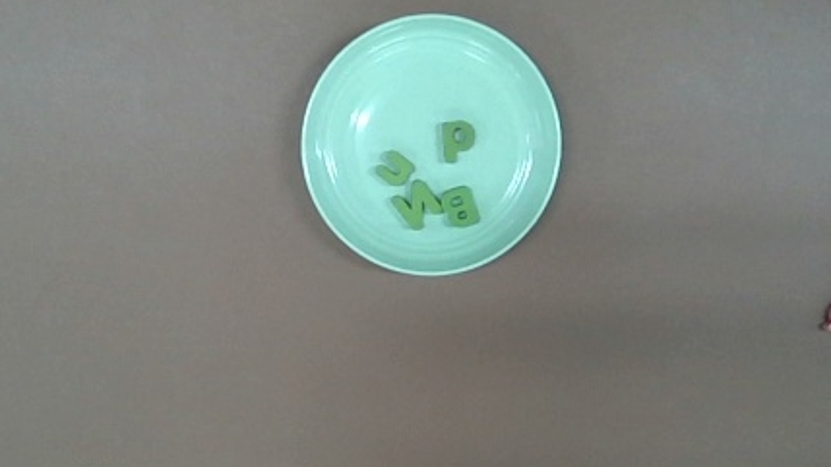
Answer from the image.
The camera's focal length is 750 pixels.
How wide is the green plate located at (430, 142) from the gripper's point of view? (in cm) 19.9 cm
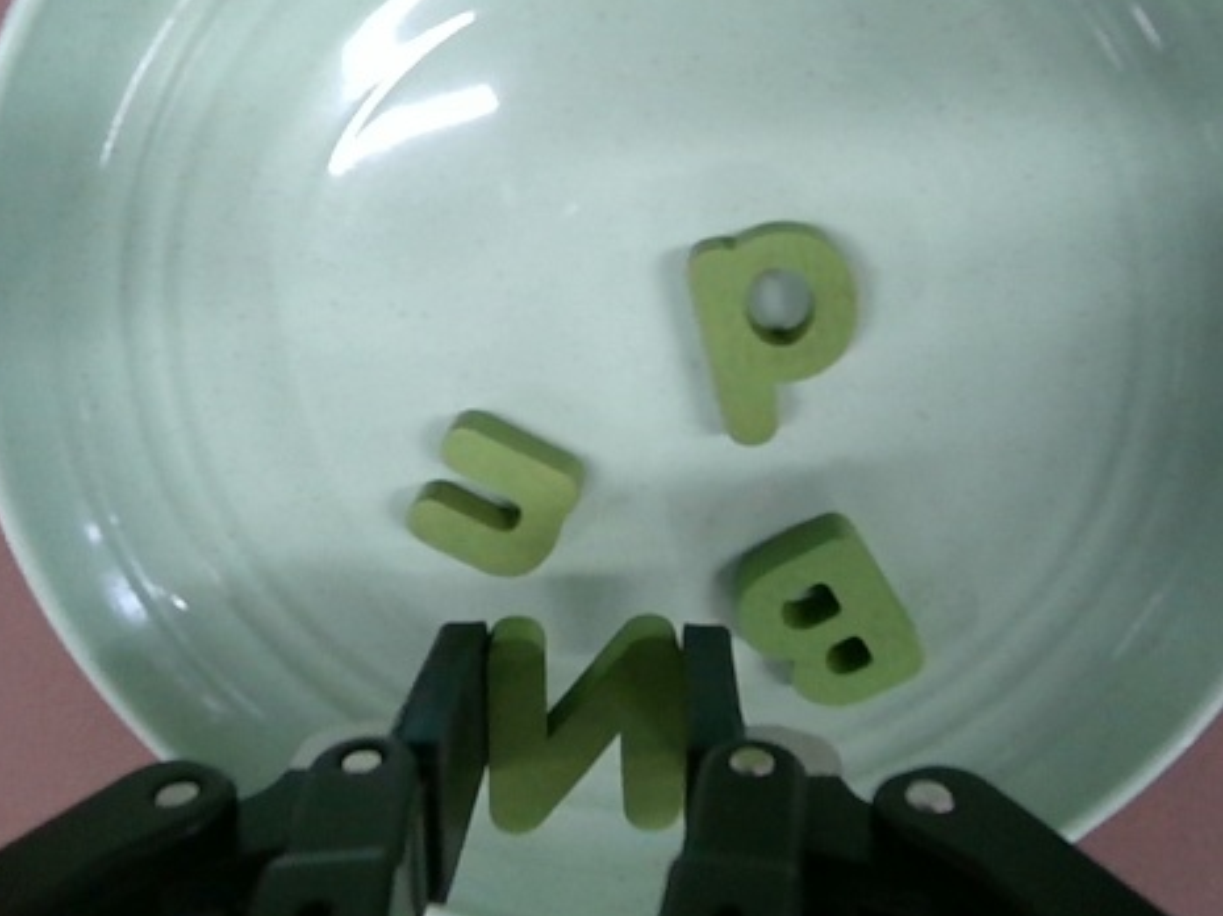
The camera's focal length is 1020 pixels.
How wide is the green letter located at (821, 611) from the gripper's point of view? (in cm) 2.4 cm
